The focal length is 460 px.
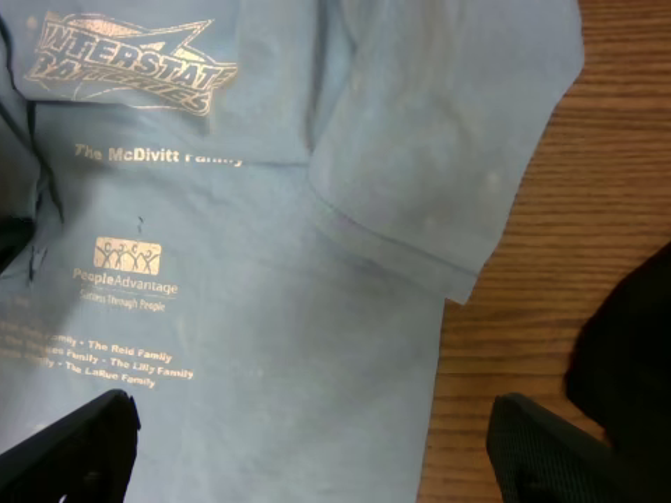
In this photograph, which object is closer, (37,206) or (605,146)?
(605,146)

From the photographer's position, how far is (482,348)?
227 mm

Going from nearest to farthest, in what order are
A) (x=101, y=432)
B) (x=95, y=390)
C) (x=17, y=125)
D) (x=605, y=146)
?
(x=101, y=432), (x=605, y=146), (x=17, y=125), (x=95, y=390)

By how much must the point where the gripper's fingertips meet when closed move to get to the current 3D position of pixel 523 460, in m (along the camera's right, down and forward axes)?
(0.039, 0.003, -0.012)

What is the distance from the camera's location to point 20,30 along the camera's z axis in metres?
0.241

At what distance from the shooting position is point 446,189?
0.718ft

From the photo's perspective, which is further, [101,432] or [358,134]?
[358,134]

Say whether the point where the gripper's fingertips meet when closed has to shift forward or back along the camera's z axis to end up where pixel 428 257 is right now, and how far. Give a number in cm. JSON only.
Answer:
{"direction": "forward", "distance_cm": 13.0}

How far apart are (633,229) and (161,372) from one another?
25.2 centimetres

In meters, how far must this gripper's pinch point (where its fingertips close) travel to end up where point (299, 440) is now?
0.171

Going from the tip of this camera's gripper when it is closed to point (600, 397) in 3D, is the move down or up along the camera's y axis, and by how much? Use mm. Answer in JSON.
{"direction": "down", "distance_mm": 31}

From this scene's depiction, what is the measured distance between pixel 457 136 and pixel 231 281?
136mm

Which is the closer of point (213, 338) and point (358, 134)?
point (358, 134)

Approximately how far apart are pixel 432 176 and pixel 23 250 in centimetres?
22.0

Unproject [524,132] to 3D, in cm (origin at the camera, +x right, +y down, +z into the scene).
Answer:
(8.6, -5.4, 21.0)

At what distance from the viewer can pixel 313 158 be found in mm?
226

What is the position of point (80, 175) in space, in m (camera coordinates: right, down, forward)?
(-0.144, -0.043, 0.248)

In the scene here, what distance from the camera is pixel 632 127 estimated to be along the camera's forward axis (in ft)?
0.666

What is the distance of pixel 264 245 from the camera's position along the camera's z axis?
0.237 metres

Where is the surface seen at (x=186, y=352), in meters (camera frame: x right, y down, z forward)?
(-0.085, 0.057, 0.253)

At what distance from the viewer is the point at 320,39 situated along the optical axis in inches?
8.58

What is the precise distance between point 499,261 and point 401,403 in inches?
3.44

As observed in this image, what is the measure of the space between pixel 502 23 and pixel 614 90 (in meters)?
0.057

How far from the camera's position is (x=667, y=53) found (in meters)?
0.197

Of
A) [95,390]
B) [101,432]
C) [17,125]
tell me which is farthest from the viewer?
[95,390]

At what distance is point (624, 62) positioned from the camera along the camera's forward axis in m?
0.200
